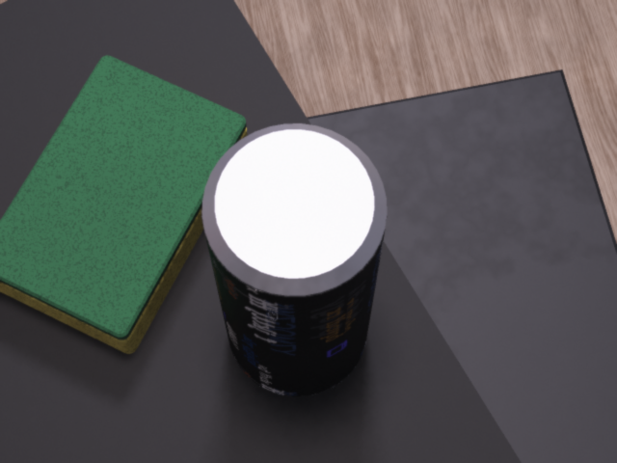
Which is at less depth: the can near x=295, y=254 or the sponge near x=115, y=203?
can

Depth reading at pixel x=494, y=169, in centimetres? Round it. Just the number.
50

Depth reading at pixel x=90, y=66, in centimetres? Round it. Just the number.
52

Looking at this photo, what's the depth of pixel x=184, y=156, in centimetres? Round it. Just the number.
48

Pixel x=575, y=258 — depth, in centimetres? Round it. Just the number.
49

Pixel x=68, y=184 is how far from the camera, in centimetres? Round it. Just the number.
47

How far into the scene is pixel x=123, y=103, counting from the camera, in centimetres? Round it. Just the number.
48

